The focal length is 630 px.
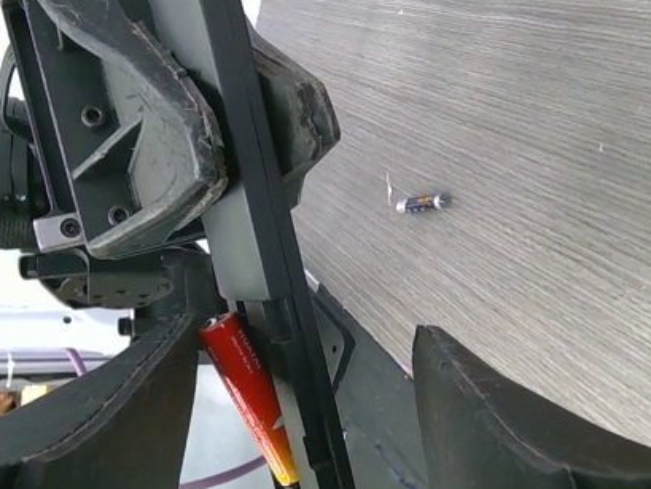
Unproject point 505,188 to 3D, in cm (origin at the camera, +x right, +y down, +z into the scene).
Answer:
(9.9, -3.1, 34.6)

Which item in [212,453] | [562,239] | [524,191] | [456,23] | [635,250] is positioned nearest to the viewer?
[635,250]

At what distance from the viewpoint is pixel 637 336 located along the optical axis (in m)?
0.27

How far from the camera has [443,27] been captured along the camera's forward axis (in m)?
0.40

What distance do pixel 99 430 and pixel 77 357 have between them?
40.8cm

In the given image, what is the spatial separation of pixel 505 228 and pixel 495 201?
17 mm

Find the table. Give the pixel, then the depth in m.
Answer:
(567, 66), 0.315 m

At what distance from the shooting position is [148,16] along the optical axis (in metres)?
0.16

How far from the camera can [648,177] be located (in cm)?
27.3

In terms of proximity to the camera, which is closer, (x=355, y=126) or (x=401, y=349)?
(x=401, y=349)

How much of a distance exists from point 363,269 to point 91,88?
305 millimetres

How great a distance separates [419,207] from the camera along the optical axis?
0.40 metres

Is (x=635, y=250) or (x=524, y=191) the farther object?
(x=524, y=191)

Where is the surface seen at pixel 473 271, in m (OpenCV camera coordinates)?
(0.085, 0.016, 0.362)

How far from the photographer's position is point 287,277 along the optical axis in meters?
0.13

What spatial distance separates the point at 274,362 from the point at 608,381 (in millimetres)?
206

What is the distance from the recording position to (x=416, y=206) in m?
0.40

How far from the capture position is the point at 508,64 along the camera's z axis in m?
0.35
